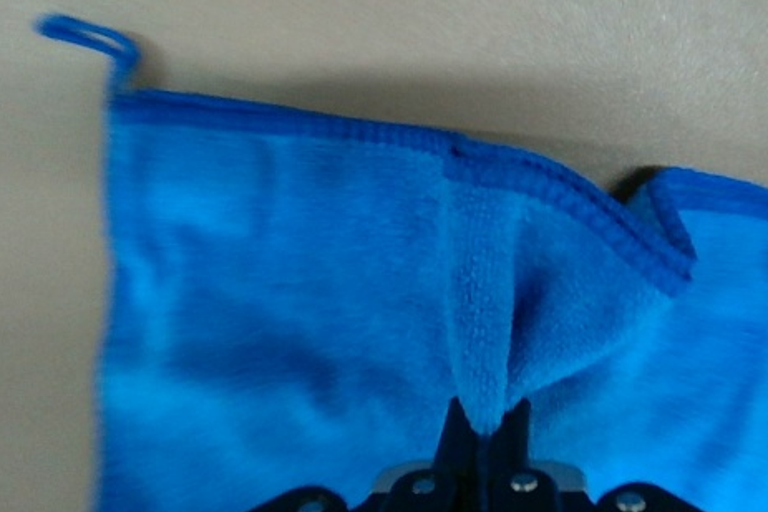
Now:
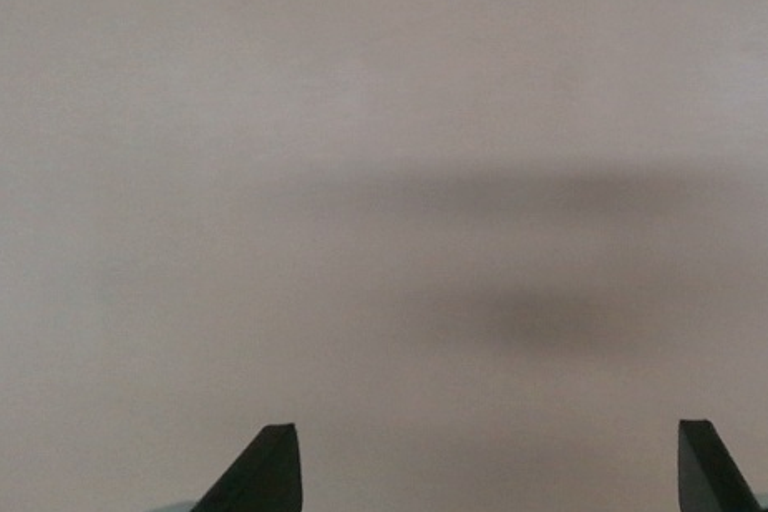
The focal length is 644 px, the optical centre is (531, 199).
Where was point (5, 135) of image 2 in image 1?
out of view
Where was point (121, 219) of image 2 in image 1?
out of view
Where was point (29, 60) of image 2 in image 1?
out of view
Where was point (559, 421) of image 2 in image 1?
out of view
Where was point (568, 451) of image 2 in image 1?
out of view
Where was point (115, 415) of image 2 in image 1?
out of view
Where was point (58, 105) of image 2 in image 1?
out of view
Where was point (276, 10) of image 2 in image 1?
out of view
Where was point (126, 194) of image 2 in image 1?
out of view
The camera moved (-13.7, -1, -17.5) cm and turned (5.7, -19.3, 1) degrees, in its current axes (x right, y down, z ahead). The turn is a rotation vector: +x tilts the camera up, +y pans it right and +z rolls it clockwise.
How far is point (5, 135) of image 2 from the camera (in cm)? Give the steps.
Same point in image 1: out of view, so can't triangulate
Depth ≈ 53.2 cm
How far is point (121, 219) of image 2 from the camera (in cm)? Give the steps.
Same point in image 1: out of view, so can't triangulate
Depth ≈ 50.2 cm
